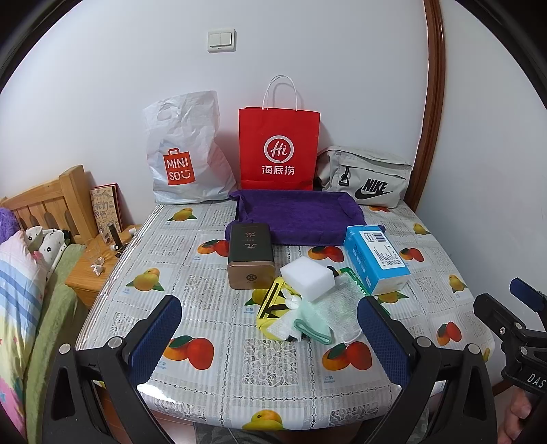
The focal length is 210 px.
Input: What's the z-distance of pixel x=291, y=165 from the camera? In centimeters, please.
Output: 59.7 centimeters
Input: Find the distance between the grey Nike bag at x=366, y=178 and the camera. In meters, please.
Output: 0.602 meters
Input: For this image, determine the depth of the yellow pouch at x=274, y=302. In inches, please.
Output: 13.2 inches
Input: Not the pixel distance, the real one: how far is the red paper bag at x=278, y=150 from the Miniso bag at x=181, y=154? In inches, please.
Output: 10.6 inches
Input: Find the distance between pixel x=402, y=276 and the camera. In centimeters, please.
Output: 34.1 centimeters
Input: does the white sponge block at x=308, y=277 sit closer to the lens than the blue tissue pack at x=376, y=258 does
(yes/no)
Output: yes
